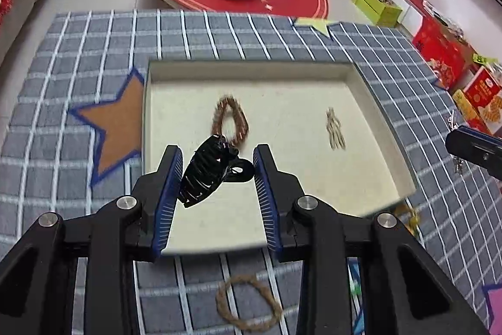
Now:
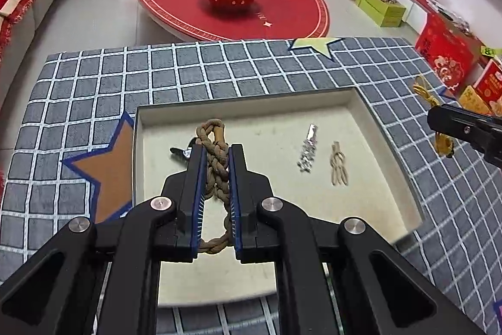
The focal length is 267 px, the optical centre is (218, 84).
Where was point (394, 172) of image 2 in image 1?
[390, 145]
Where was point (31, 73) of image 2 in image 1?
[30, 39]
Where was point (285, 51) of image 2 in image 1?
[287, 27]
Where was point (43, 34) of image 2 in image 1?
[41, 7]
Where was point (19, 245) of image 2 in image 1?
[15, 194]
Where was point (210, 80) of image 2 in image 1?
[216, 45]
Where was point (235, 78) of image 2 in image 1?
[241, 44]
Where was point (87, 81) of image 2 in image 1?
[95, 39]
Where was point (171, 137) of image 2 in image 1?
[180, 92]
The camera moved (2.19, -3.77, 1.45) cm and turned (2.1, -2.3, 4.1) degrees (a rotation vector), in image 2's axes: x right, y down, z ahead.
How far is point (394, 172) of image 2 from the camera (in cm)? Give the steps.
Same point in image 1: (390, 145)
Lens distortion: too large to triangulate
Depth by eye ~ 25.5 cm
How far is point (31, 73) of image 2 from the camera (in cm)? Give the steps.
Same point in image 1: (30, 39)
Lens distortion: too large to triangulate
Depth by eye ~ 111.9 cm
